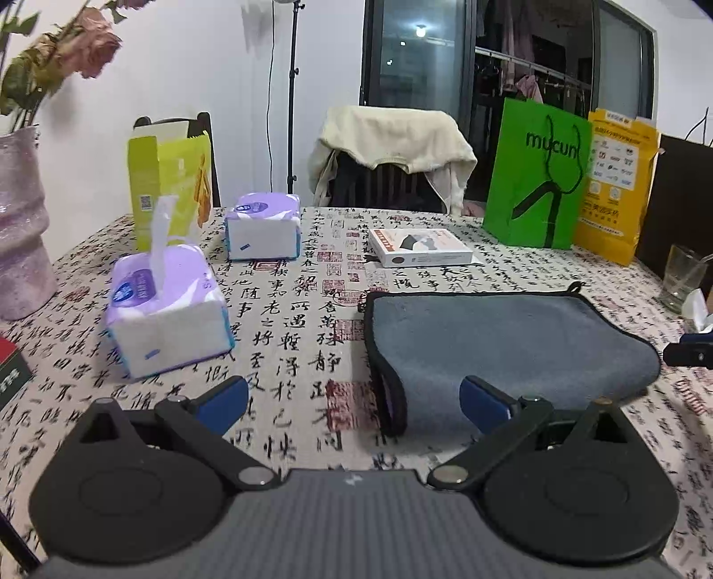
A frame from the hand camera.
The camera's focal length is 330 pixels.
Input: Does the calligraphy-printed tablecloth seen at column 285, row 311 appear deeper in the image than the spot at pixel column 561, row 95?
Output: Nope.
Input: How far does the camera sit from the spot at pixel column 370, row 162 in centimetres?
Output: ~125 cm.
Input: Give me the range from the camera to the spot at pixel column 424, row 383. [centimetres]
Output: ~21 cm.
